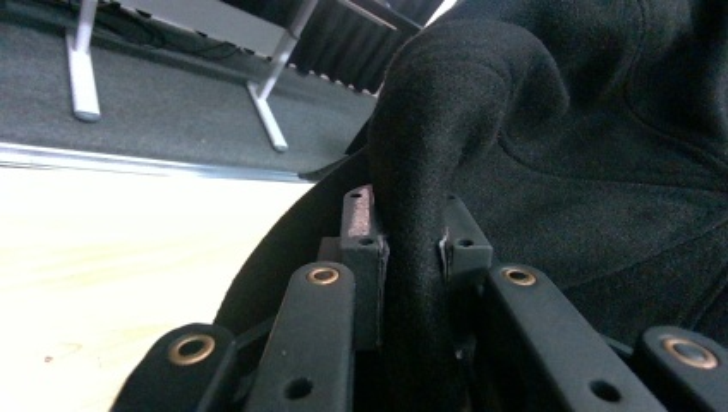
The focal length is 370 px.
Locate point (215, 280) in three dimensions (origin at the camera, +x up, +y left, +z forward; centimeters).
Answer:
(-8.3, 16.2, 40.9)

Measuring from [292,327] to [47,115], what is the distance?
1.479 meters

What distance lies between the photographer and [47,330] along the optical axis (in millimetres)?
292

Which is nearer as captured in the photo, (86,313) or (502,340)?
(502,340)

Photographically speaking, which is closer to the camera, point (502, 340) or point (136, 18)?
point (502, 340)

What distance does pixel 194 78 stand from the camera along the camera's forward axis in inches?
68.61

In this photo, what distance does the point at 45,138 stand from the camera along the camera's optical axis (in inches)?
42.85

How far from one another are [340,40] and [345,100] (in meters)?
0.411

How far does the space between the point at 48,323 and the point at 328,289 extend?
34.4 cm

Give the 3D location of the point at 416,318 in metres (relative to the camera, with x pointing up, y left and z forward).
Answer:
(-0.024, -0.011, 0.078)

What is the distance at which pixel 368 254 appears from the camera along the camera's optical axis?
0.080 m

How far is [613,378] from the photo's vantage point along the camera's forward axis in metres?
0.050

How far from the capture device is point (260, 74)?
2120 millimetres

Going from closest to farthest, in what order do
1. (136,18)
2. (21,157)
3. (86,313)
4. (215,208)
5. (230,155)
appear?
(86,313) → (215,208) → (21,157) → (230,155) → (136,18)

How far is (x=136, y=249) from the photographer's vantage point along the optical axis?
1.244 feet

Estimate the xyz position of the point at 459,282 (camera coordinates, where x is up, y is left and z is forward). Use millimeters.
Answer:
(-17, -21, 81)

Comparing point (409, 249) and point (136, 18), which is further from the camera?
point (136, 18)

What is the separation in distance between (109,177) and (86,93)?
43.69 inches

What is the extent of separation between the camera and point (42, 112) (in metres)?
1.140

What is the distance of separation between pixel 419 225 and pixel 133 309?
13.81 inches

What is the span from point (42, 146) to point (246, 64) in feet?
4.149

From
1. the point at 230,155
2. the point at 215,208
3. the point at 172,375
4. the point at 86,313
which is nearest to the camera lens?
the point at 172,375

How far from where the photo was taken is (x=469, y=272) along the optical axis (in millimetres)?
80
